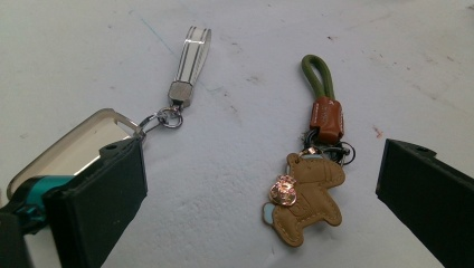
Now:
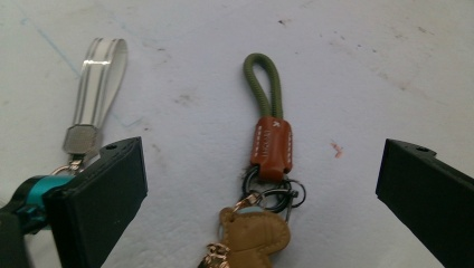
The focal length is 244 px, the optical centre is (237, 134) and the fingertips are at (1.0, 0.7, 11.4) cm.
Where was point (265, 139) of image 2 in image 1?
[323, 111]
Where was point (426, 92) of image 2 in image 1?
[454, 103]
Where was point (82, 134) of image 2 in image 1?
[182, 88]
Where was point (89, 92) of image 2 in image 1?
[188, 61]
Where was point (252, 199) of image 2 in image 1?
[312, 151]
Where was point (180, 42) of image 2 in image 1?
[249, 41]
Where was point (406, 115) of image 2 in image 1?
[436, 117]
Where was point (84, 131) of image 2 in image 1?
[183, 86]
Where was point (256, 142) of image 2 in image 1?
[314, 114]
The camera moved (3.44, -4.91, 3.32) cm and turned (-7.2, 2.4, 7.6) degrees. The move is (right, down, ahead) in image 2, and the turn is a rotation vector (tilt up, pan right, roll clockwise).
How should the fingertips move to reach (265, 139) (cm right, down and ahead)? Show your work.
Same point in image 1: (323, 111)
Lens distortion: small
With the camera's turn undone = (323, 111) rotated by (7.2, -2.4, -7.6) degrees = (308, 69)
Shift in y = 69 - 139 = -70 px
Pixels from centre = 69 - 134 = -65 px
Depth = (focal length · move down - pixels from centre · move ahead) / shift = (244 · (-4.91) - (-65) · 3.32) / (-70) = (-1198.04 - (-215.8)) / (-70) = -982.24 / (-70) = 14.0 cm
Right of the camera = (x - centre x) · depth / focal length = (265 - 237) · 14.0 / 244 = 1.6 cm
Down from the camera = (y - centre y) · depth / focal length = (139 - 134) · 14.0 / 244 = 0.3 cm
From the fingertips = (right, down, depth) - fingertips = (1.6, 0.3, 14.0) - (1.0, 0.7, 11.4) = (0.6, -0.4, 2.6) cm
Between the fingers? no
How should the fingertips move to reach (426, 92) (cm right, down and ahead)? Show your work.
Same point in image 1: (454, 103)
Lens distortion: small
With the camera's turn undone = (454, 103) rotated by (7.2, -2.4, -7.6) degrees = (435, 45)
Shift in y = 45 - 92 = -47 px
Pixels from centre = 45 - 134 = -89 px
Depth = (focal length · move down - pixels from centre · move ahead) / shift = (244 · (-4.91) - (-89) · 3.32) / (-47) = (-1198.04 - (-295.48)) / (-47) = -902.56 / (-47) = 19.2 cm
Right of the camera ≈ 15.1 cm
Down from the camera ≈ -3.4 cm
From the fingertips = (right, down, depth) - fingertips = (15.1, -3.4, 19.2) - (1.0, 0.7, 11.4) = (14.1, -4.1, 7.8) cm
Between the fingers? no
